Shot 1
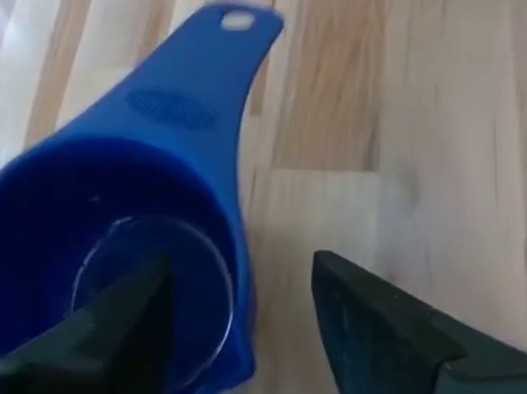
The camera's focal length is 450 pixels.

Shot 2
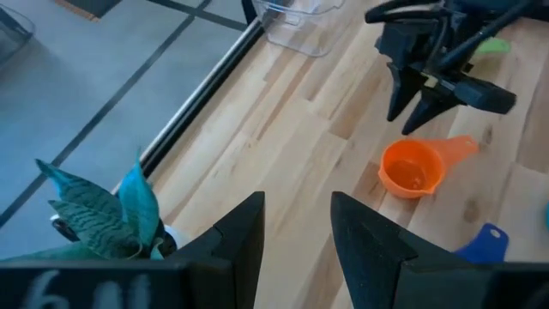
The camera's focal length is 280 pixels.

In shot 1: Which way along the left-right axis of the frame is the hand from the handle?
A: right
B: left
A
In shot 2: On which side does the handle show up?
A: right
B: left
A
